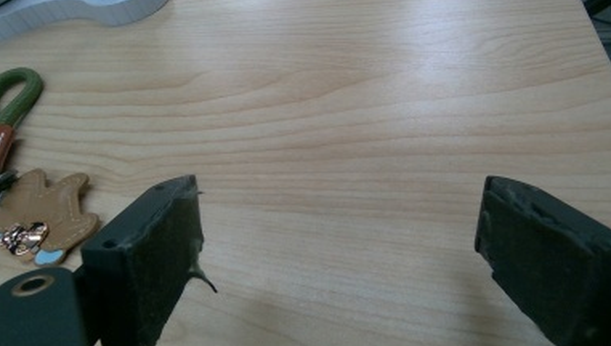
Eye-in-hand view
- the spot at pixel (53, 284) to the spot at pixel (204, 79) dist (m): 0.153
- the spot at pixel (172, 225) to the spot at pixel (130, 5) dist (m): 0.234
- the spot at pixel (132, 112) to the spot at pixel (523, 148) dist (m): 0.188
